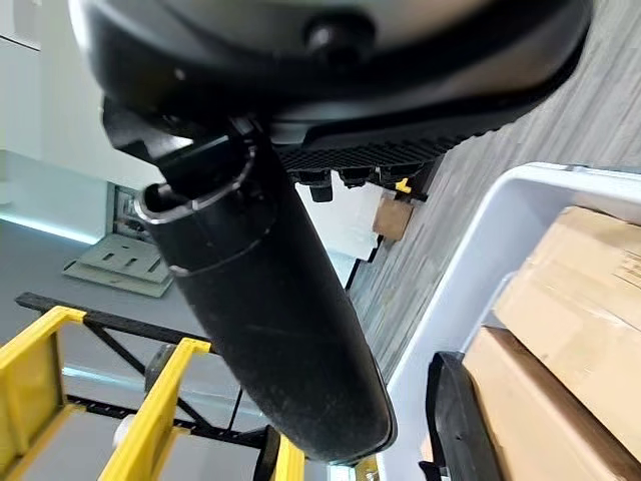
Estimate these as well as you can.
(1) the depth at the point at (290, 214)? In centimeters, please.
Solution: 6.6 cm.
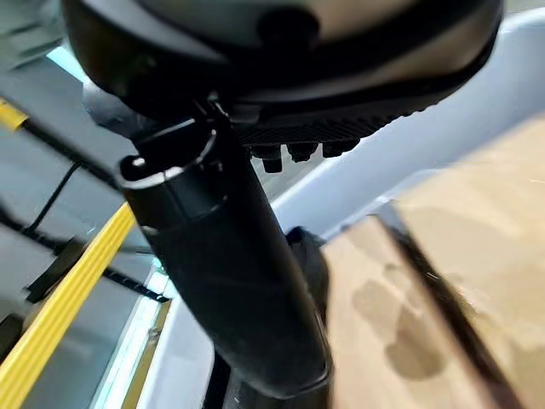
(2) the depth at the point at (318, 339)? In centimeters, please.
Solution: 9.1 cm.
